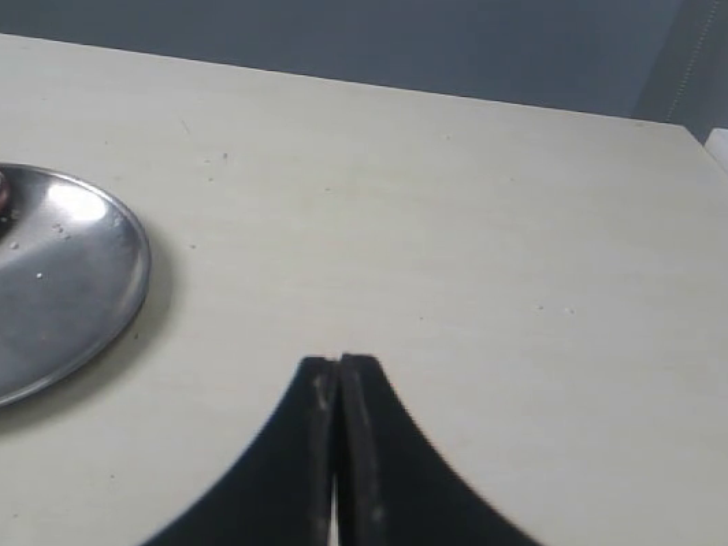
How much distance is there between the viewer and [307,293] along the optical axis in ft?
1.32

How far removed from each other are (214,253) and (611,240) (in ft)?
0.95

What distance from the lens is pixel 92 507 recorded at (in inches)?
11.12

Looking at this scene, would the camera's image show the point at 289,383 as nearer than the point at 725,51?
Yes

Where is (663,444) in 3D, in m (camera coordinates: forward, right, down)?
(0.361, 0.153, 0.087)

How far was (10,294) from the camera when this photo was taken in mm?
360

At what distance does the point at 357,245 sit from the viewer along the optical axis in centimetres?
44.9

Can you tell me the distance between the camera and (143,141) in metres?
0.51

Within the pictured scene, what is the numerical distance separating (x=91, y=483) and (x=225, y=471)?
2.19 inches

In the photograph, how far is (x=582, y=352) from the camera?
0.40m

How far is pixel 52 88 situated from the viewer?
0.55m

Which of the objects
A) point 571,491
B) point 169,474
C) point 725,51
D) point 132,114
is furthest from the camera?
point 725,51

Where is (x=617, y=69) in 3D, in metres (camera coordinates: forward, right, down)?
(0.940, 0.354, -0.285)

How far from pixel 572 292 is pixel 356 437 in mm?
382

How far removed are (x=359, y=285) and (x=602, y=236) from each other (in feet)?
0.67

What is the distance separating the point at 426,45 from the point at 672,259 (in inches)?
20.70

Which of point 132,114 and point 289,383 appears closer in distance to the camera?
point 289,383

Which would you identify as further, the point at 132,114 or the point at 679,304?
the point at 132,114

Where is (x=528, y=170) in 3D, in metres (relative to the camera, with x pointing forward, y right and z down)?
(0.569, 0.139, -0.087)

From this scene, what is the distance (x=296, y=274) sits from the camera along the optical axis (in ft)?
1.37

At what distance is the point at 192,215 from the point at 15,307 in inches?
5.00

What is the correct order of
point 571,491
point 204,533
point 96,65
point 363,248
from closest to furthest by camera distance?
1. point 204,533
2. point 571,491
3. point 363,248
4. point 96,65

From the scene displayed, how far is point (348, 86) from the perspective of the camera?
64.4 centimetres
